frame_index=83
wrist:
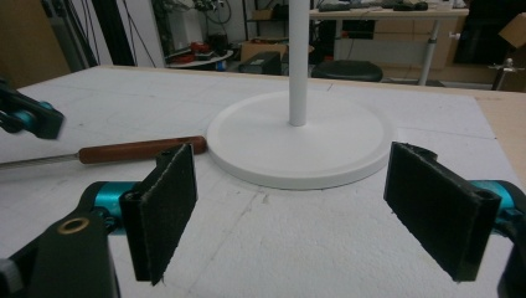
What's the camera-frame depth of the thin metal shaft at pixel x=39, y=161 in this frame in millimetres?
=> It's 267 mm away.
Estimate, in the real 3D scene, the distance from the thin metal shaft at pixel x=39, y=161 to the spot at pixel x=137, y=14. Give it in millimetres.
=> approx 2520 mm
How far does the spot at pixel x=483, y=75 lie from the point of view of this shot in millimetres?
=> It's 2101 mm away.
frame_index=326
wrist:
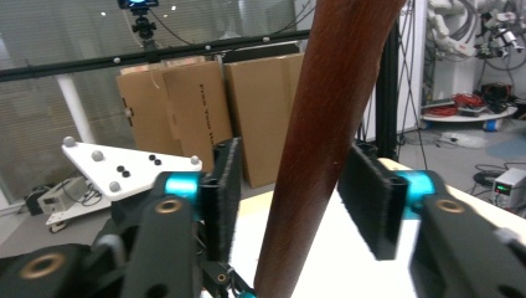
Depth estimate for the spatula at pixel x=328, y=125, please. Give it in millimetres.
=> About 81 mm from the camera.
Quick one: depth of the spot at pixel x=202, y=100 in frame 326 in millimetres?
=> I'd say 1542 mm.
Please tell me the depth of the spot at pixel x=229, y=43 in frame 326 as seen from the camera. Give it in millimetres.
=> I'd say 1115 mm.
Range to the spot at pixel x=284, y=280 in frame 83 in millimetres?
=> Close to 159 mm.
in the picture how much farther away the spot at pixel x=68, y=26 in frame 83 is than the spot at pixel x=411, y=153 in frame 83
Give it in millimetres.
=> 1796 mm.
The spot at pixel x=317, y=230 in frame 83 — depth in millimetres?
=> Depth: 189 mm.
